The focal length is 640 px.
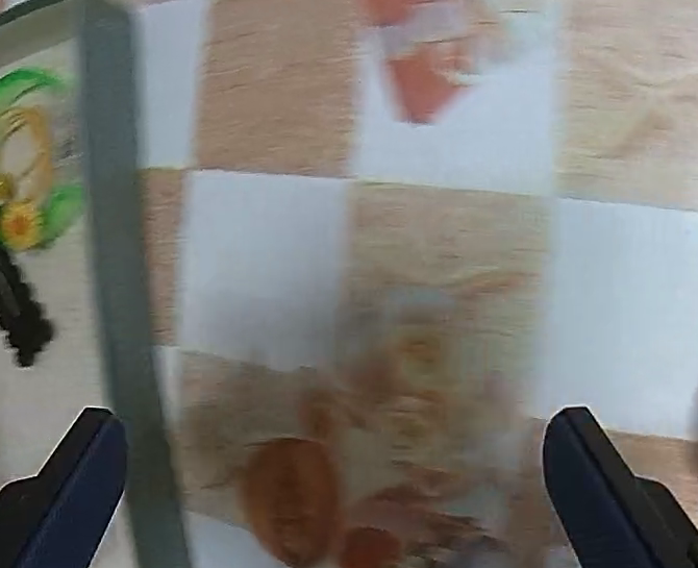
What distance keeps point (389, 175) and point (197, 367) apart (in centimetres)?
10.0

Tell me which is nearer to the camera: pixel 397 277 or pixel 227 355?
pixel 397 277

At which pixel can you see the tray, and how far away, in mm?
(121, 218), 222 mm

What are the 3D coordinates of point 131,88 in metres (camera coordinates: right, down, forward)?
(-0.084, -0.075, 0.229)

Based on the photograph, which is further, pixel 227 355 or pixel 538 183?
pixel 227 355

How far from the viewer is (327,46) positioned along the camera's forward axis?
0.204 meters

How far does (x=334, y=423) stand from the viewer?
0.213 metres

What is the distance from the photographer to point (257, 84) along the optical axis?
0.215 metres

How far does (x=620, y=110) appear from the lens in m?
0.171

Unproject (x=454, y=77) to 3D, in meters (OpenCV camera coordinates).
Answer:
(0.033, -0.063, 0.189)

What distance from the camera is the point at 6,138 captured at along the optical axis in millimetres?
258

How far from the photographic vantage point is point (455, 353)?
196 mm

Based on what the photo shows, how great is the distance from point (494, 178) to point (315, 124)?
0.204 feet

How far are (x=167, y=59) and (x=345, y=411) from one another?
146 millimetres

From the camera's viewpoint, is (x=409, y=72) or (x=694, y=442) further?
(x=409, y=72)

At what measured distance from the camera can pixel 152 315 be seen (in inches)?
9.29

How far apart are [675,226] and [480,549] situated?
0.388 ft

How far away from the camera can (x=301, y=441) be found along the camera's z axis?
0.218 meters
